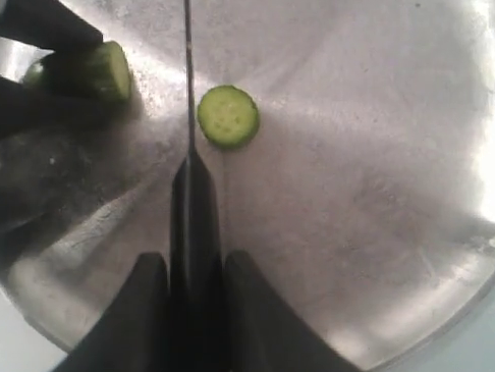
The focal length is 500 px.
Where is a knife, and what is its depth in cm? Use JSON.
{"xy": [194, 217], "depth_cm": 12.3}
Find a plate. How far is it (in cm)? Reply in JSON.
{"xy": [349, 226], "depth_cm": 22.9}
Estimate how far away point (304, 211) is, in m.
0.235
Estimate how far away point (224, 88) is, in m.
0.228
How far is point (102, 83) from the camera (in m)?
0.230
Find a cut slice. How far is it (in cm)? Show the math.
Pixel: (227, 116)
Endpoints: (214, 88), (242, 144)
Apparent span = √((242 − 214)² + (144 − 88)²) = 63 px
Physical span ≈ 2.9 cm
Distance from the camera = focal length × physical span ÷ apparent span = 500 × 2.9 ÷ 63 = 23.0 cm
